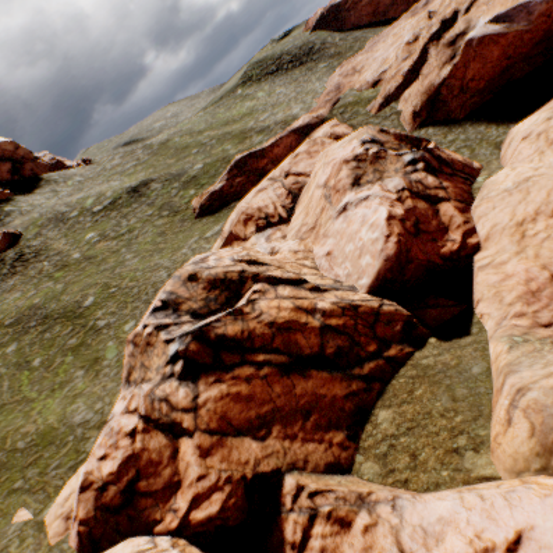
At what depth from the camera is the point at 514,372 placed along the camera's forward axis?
1583cm

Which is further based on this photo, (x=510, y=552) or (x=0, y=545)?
(x=0, y=545)

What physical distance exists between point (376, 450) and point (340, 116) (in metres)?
39.9

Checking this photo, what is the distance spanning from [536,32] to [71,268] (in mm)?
46074

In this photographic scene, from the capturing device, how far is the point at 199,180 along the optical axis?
52.3m

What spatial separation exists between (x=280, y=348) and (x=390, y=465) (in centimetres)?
673

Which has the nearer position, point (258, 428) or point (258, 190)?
point (258, 428)

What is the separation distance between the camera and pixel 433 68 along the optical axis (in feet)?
130

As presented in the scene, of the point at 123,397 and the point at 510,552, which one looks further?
the point at 123,397

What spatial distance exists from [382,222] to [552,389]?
1180 cm

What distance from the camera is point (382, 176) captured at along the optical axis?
2720cm

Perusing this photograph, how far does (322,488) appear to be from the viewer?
15.7m

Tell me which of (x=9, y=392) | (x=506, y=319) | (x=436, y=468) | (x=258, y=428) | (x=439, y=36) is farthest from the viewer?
(x=439, y=36)

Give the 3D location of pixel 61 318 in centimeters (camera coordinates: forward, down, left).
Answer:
(3835, 362, 1756)

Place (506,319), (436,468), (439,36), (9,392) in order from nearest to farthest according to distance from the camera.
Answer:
(436,468) < (506,319) < (9,392) < (439,36)

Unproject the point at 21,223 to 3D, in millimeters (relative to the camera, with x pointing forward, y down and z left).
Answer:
(57697, -6124, 30621)

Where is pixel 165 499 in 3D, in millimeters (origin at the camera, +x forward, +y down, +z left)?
(17002, 8662, 4267)

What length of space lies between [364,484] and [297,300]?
29.5 feet

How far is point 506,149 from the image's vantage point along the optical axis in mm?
30685

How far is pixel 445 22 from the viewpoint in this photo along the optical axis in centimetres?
4613

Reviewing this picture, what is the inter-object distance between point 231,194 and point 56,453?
28.4 meters

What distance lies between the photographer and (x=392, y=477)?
16.4 meters

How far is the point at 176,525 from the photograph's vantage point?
53.3 ft
